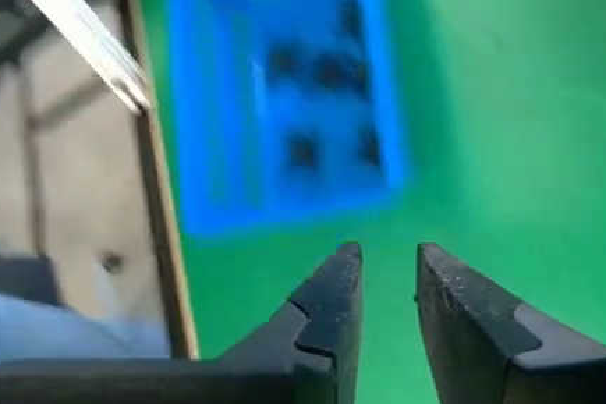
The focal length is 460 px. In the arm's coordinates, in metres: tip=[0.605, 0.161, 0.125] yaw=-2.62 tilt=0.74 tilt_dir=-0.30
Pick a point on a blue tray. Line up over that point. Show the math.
Blue tray: at (283, 82)
Going straight down, the gripper lands at: (510, 265)
Error right in the picture ≈ -0.118 m
Error up in the picture ≈ 0.104 m
Picture right, in the arm's axes = (cos(yaw), sin(yaw)) = (cos(-2.62), sin(-2.62)) = (-0.867, -0.498)
Picture up, in the arm's axes = (-sin(yaw), cos(yaw)) = (0.498, -0.867)
Move = error right × picture right + error up × picture up = -0.118 × (-0.867, -0.498) + 0.104 × (0.498, -0.867) = (0.154, -0.031) m
New position = tip + move = (0.605, 0.161) + (0.154, -0.031) = (0.759, 0.130) m
Distance to move = √(0.154² + (-0.031)²) = 0.157 m
Lined up before moving (within 0.02 m)? 0.157 ≥ 0.02, so no
